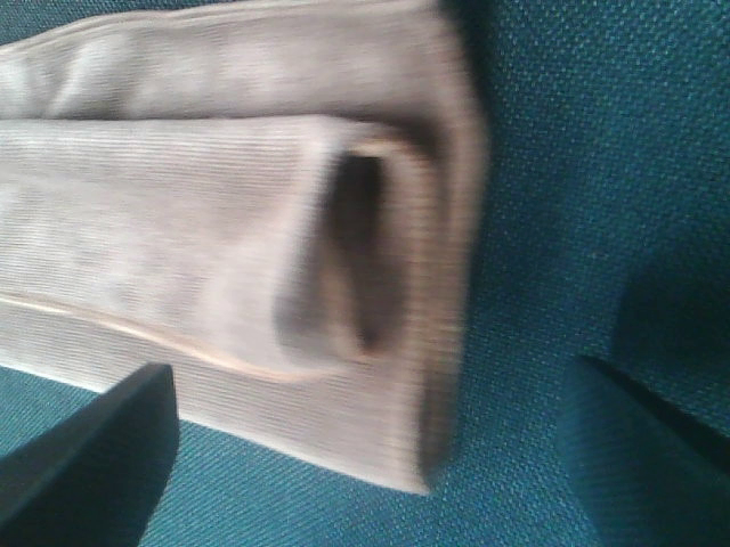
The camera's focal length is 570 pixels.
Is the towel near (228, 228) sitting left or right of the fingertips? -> Left
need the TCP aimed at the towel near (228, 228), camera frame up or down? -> Up
